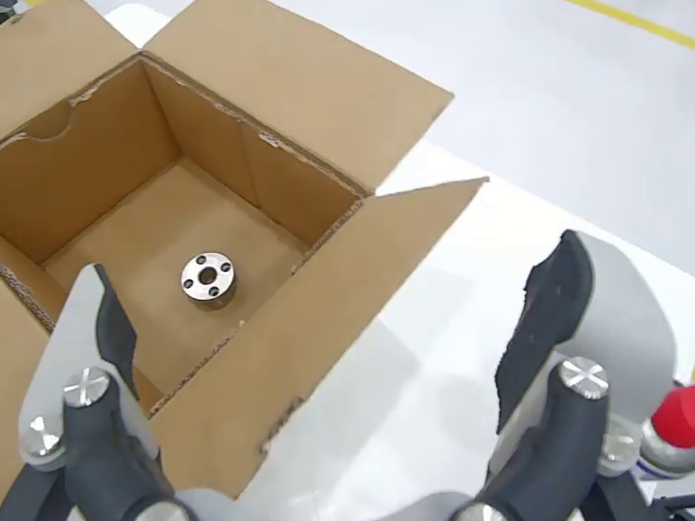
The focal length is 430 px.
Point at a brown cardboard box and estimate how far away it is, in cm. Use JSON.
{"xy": [248, 134], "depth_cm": 40.9}
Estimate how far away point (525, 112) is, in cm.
155.8
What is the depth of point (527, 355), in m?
0.090
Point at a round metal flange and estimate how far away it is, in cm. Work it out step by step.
Location: (208, 276)
Edges: (180, 280), (236, 280)
Size in pixels = 236 − 180 = 56 px
Real size ≈ 6.0 cm
Distance from the camera = focal length × real size ÷ size in pixels = 430 × 6.0 ÷ 56 = 46.1 cm
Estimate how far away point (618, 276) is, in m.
0.085
